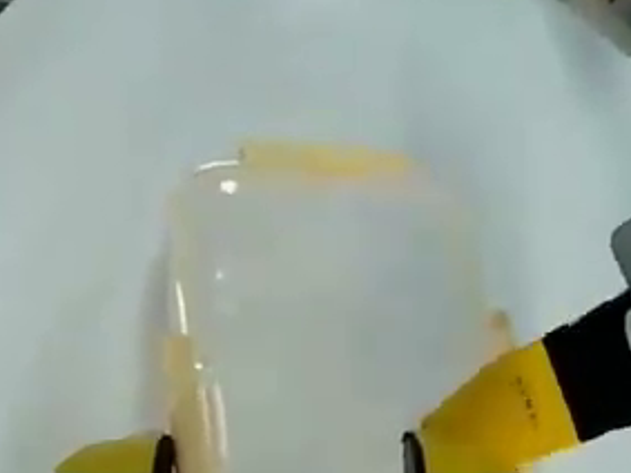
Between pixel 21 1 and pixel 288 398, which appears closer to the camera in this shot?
pixel 288 398

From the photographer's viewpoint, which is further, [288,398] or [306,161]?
[306,161]

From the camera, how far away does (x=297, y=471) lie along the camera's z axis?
17.7cm

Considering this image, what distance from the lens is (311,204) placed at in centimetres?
23.6

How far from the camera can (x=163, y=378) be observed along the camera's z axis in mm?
173

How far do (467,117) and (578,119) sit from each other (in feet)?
0.60

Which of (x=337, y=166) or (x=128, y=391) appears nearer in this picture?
(x=128, y=391)

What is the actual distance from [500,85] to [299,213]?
24.8 cm

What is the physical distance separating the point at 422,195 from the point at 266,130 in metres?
0.10

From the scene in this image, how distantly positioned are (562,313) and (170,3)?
32.3 cm

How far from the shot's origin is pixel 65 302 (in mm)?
169

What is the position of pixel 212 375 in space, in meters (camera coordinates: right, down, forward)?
(-0.040, 0.056, 0.180)

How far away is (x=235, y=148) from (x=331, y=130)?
0.06 meters

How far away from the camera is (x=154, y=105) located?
8.87 inches

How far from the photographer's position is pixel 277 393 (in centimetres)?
18.8

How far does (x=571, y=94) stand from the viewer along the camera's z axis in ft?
1.43

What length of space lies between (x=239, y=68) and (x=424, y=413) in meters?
0.21

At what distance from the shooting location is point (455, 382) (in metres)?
0.23

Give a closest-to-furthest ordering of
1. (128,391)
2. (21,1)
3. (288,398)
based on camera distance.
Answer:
(128,391)
(288,398)
(21,1)

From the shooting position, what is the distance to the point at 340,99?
279mm

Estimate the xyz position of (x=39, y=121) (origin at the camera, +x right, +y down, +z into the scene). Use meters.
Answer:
(-0.133, -0.056, 0.196)

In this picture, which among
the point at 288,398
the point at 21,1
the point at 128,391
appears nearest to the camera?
the point at 128,391

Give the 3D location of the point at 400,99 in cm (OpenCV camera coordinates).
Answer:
(5.7, -9.1, 30.3)
